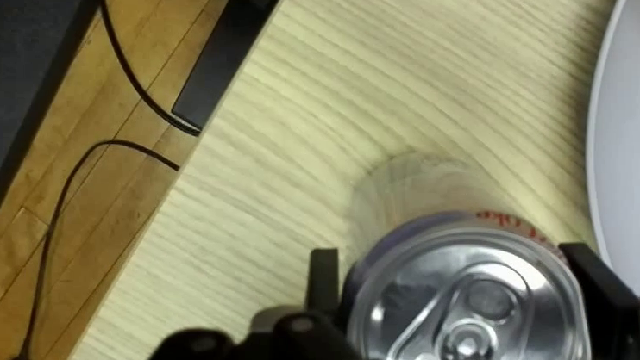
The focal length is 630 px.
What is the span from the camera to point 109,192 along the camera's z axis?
104.9 cm

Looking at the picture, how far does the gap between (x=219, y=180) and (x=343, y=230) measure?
52 millimetres

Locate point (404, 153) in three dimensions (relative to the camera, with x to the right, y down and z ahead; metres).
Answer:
(0.032, -0.010, 0.241)

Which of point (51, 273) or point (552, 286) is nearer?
point (552, 286)

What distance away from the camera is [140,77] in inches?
40.22

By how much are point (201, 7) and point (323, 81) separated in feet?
2.66

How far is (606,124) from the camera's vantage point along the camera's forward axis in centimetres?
23.0

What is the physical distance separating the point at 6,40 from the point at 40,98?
0.073 feet

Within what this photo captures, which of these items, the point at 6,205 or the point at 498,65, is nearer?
the point at 498,65

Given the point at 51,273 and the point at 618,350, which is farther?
the point at 51,273

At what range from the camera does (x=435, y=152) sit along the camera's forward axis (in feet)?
0.79

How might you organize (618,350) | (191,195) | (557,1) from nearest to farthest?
1. (618,350)
2. (557,1)
3. (191,195)

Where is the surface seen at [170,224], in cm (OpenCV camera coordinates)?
(-5.9, 1.8, 25.2)

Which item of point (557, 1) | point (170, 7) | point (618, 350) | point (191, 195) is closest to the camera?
point (618, 350)

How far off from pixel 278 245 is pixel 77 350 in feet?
0.32

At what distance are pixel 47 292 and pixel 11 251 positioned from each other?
3.58 inches

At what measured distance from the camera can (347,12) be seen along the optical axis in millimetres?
235

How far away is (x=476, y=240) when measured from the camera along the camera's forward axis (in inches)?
5.41

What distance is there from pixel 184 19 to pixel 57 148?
29.7cm

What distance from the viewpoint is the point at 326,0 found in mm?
235

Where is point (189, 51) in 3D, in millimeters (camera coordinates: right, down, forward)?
(-204, -200, 1007)

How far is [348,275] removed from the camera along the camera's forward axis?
0.15 m

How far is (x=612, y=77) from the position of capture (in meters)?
0.23
